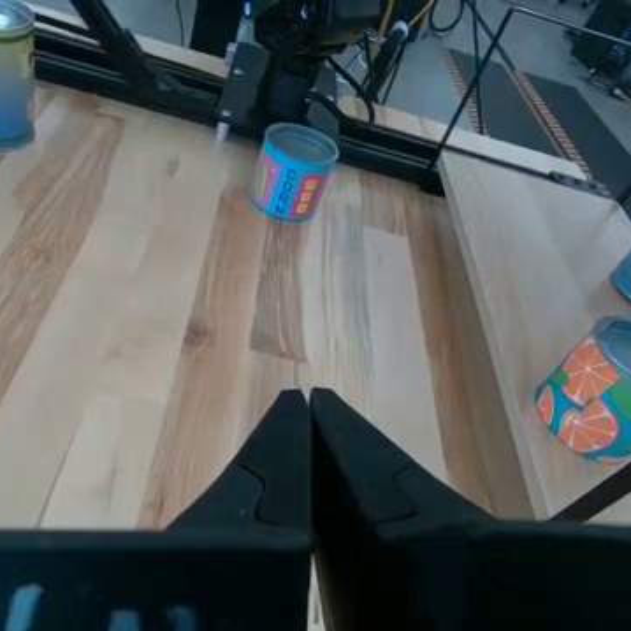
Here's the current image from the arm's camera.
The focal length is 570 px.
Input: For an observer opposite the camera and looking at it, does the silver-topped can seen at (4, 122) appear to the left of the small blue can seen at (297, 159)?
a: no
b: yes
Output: a
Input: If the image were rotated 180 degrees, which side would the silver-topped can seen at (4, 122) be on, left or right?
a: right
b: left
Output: a
